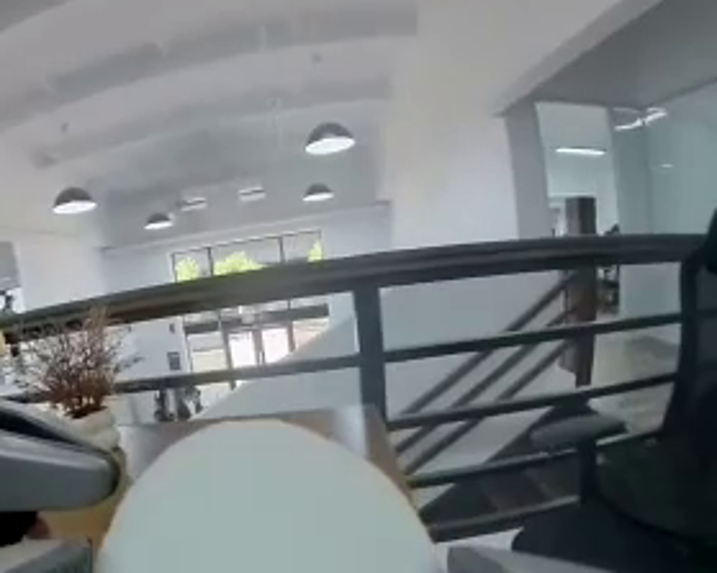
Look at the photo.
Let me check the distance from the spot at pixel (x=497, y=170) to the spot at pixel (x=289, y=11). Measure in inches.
My estimate is 106.9 in.
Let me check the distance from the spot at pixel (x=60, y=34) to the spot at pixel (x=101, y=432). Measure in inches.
My estimate is 178.8 in.
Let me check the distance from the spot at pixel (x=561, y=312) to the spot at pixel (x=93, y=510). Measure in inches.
My estimate is 112.3 in.
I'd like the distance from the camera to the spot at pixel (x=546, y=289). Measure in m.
That's 2.610 m.
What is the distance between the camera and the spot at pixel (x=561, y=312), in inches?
Roughly 103.8 in from the viewpoint.
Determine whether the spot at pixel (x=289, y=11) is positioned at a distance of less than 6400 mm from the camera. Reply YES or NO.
YES
